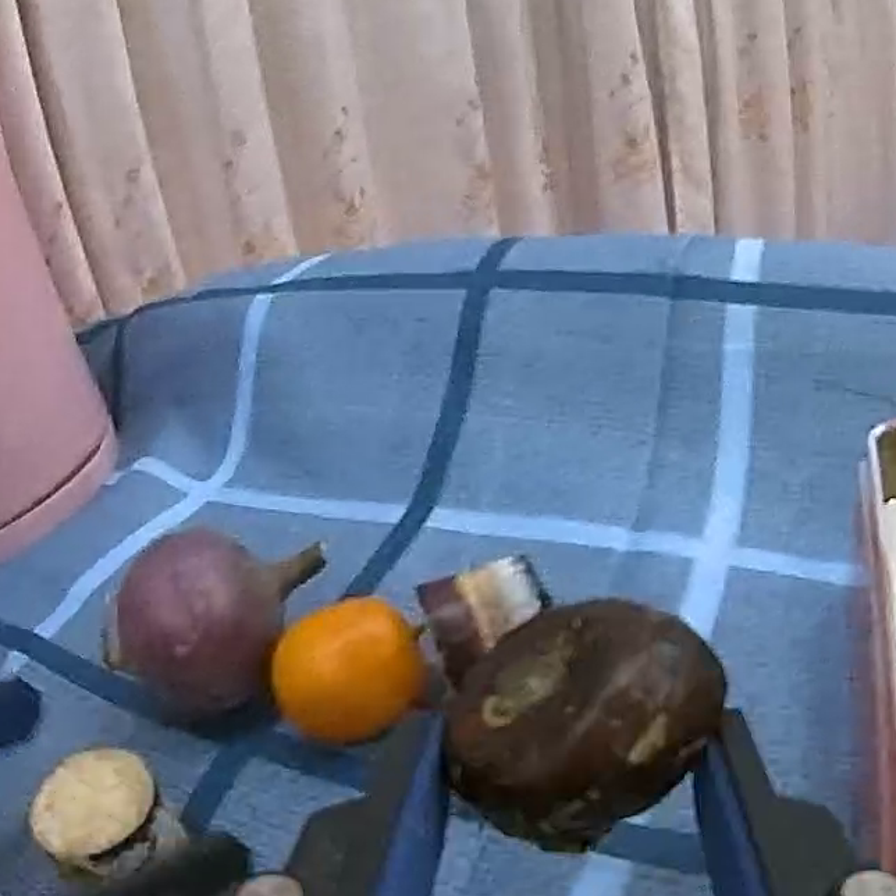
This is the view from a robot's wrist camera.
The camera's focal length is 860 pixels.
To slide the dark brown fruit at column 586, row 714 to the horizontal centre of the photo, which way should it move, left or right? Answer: left
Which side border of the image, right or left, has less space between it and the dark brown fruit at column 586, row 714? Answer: right
